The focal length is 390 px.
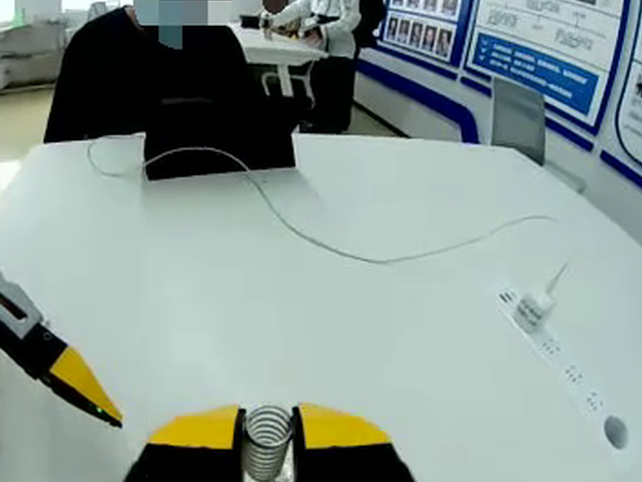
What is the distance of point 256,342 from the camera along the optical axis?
301 mm

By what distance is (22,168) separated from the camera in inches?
17.51

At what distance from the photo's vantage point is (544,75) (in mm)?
1892

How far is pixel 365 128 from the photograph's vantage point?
347.0 cm

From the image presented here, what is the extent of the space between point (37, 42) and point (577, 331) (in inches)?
191.88

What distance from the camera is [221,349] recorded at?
288 millimetres

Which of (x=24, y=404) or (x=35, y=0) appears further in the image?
(x=35, y=0)

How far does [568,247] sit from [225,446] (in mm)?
659

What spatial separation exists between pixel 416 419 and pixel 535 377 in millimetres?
146

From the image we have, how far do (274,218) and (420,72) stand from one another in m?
2.996

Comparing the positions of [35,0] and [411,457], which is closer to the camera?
[411,457]

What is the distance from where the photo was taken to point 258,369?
0.916ft

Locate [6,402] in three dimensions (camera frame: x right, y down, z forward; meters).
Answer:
(-0.219, 0.121, 0.188)

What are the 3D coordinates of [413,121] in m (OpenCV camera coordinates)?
(0.820, -1.022, 3.174)

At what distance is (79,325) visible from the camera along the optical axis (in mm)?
267

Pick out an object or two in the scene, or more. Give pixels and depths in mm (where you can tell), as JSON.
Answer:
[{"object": "spring", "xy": [269, 444]}, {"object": "person", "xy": [181, 75], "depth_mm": 657}]

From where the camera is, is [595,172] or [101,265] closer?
[101,265]

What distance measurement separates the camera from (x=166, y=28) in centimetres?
59.5
